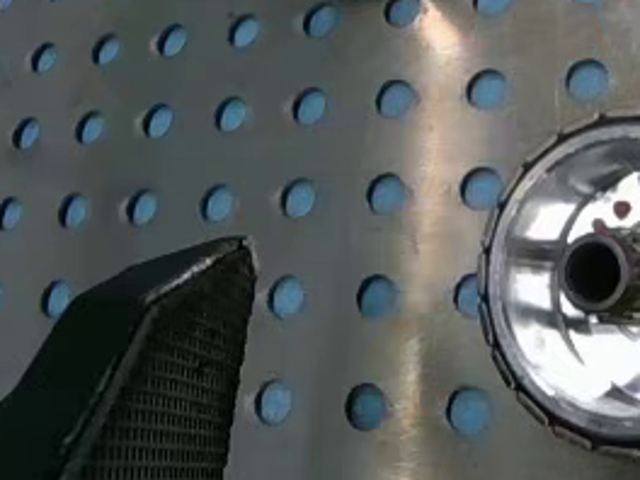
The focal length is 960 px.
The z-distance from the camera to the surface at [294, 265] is 15.1 centimeters.
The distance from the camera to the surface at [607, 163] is 10.8 centimeters.
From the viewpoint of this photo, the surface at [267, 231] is 15.5 centimeters away.
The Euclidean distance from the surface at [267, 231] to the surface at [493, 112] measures 4.1 centimeters.
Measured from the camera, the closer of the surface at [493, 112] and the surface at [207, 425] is the surface at [207, 425].
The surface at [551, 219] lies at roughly 11.1 centimeters from the camera.
